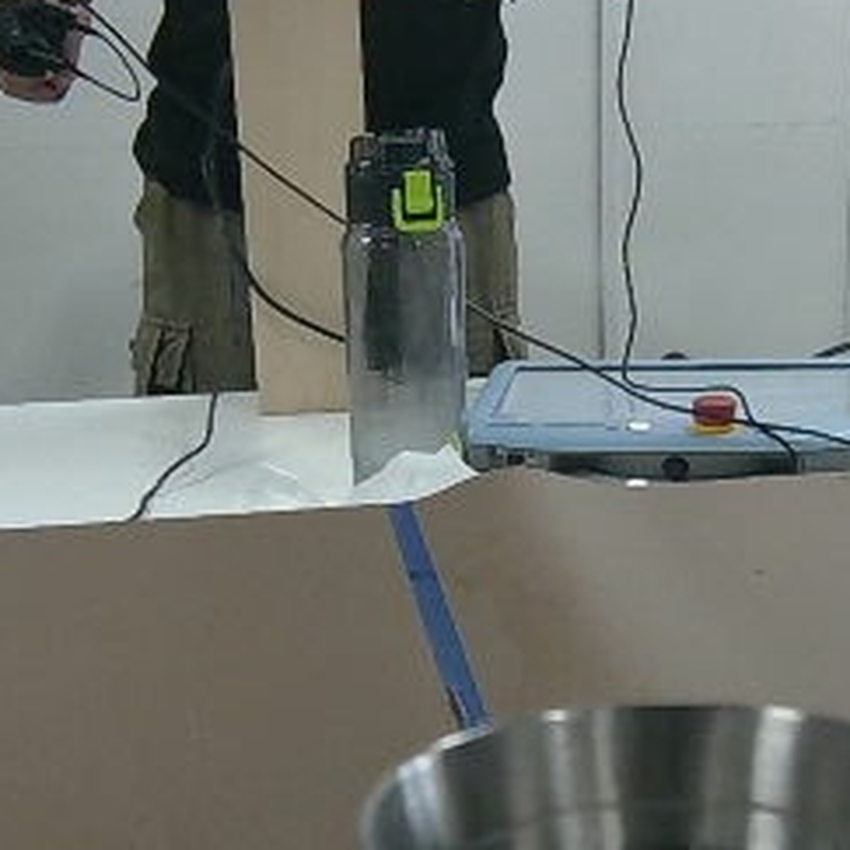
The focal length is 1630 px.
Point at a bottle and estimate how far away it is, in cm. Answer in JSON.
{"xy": [404, 243], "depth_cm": 88.5}
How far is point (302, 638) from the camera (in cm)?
53.8
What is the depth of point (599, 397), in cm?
119.4
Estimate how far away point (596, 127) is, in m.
2.564
